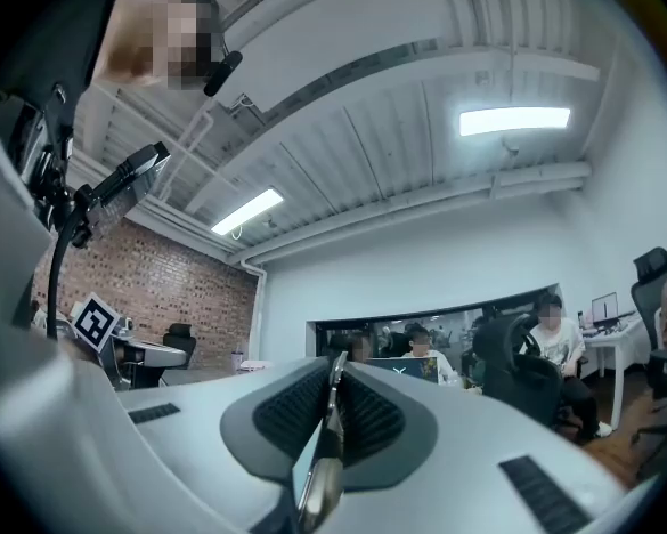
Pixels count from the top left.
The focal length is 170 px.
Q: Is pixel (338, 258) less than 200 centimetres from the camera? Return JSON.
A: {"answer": false}
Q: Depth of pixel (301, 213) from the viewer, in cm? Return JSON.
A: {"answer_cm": 246.3}
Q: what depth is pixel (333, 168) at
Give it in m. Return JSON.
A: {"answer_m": 1.771}
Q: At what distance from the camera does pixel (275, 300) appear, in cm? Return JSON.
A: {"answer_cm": 281.3}
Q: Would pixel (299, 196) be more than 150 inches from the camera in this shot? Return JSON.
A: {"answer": false}
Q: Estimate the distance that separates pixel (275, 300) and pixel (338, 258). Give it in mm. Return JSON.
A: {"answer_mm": 1288}
